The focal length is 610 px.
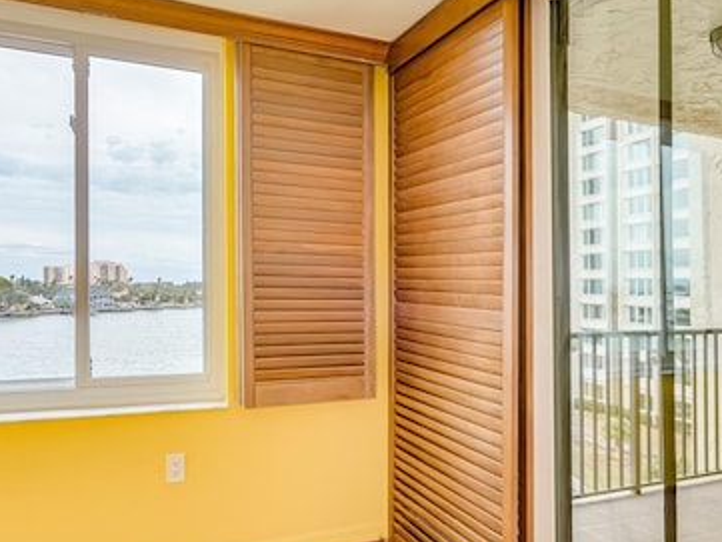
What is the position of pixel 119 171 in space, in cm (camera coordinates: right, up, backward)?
(-100, 41, -252)

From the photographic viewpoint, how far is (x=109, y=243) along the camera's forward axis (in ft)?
8.16

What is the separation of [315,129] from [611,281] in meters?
1.43

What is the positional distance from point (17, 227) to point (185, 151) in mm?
728

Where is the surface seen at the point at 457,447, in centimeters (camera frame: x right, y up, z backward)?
(36, -67, -230)

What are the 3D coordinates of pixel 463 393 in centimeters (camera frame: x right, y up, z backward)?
(38, -46, -227)

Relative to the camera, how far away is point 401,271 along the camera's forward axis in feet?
8.97

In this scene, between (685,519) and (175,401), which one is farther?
(175,401)

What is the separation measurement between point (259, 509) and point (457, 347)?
1.13 metres

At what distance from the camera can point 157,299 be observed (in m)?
2.56

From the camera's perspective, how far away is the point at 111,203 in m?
2.50

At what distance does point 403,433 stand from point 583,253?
4.08 ft

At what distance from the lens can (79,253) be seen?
2.42m

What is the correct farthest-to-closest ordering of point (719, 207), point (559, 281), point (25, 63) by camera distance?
1. point (25, 63)
2. point (559, 281)
3. point (719, 207)

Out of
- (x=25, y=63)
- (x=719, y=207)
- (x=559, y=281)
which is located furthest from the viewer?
(x=25, y=63)

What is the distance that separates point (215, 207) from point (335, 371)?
34.8 inches

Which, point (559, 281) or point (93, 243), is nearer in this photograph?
point (559, 281)

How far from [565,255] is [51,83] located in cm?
206

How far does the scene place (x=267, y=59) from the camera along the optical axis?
102 inches

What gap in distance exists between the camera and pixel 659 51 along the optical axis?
1.64 metres

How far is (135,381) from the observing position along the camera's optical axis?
2.50m

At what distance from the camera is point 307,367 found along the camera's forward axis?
2.64 meters
